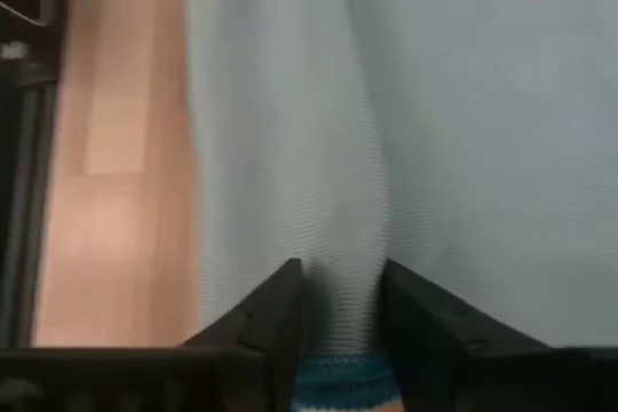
Question: In the end effector frame, what up/down move lines me up with the cloth at [433, 132]?
A) up: 1.5 inches B) down: 1.5 inches
Answer: A

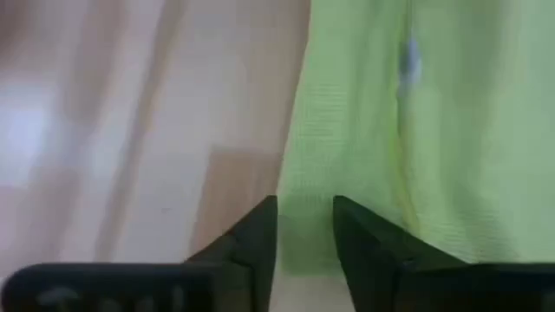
Question: In the end effector frame, what up/down move lines me up with the green cloth at [436, 154]?
Answer: Up: 0.5 inches.

